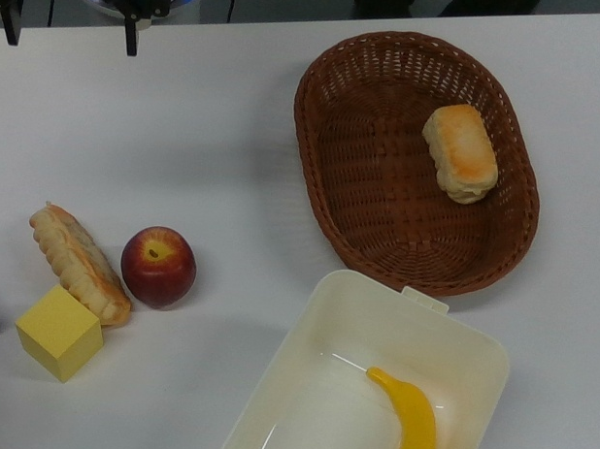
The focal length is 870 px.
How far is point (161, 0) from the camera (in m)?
0.619
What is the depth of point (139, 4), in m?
0.631
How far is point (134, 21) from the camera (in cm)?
63.9
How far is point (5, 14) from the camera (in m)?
0.646
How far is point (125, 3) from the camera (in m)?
0.624
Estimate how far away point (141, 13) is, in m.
0.638
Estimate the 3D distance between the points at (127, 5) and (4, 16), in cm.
9.7
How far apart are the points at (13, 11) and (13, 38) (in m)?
0.022
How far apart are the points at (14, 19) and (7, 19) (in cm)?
1.0
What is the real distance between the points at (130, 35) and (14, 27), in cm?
9.0
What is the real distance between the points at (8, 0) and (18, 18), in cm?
4.0
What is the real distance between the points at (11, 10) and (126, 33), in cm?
8.8
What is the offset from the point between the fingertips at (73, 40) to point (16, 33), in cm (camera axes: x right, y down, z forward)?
-4.3, -0.3, -0.7
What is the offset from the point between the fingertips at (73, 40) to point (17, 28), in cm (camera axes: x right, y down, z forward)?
-4.2, -0.8, -0.4
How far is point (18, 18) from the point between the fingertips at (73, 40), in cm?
4.4
